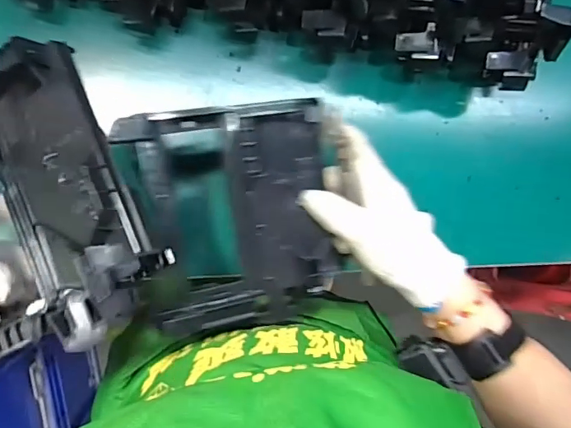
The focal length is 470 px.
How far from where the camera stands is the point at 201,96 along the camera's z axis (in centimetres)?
46.6

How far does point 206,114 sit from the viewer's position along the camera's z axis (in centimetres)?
36.2

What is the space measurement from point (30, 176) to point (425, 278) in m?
0.294

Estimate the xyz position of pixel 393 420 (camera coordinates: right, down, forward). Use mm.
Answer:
(57, 109, 250)

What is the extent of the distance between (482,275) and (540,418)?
2.488 ft

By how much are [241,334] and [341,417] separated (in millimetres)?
181

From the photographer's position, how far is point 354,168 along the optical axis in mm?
381

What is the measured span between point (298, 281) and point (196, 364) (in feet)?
0.349

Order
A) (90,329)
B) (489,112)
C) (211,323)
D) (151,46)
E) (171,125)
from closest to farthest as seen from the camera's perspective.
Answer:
(90,329), (171,125), (211,323), (151,46), (489,112)

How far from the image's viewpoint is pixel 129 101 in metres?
0.458

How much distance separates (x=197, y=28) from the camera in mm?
457

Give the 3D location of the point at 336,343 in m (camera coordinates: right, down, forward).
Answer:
(0.044, 0.113, 0.412)

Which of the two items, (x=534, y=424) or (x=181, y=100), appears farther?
(x=181, y=100)

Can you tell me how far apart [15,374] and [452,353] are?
0.765 metres

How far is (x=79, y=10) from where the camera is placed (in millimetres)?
444

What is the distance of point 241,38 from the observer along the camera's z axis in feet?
1.512

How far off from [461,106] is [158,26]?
34.0 cm

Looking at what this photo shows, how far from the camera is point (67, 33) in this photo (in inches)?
17.48

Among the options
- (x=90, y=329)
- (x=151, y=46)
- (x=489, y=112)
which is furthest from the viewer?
(x=489, y=112)

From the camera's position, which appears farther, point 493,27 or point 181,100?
point 181,100

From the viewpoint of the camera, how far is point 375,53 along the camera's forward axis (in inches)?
18.96

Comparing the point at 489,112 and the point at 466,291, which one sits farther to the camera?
the point at 489,112

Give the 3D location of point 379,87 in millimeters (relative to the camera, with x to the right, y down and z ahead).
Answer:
(99, -133, 500)
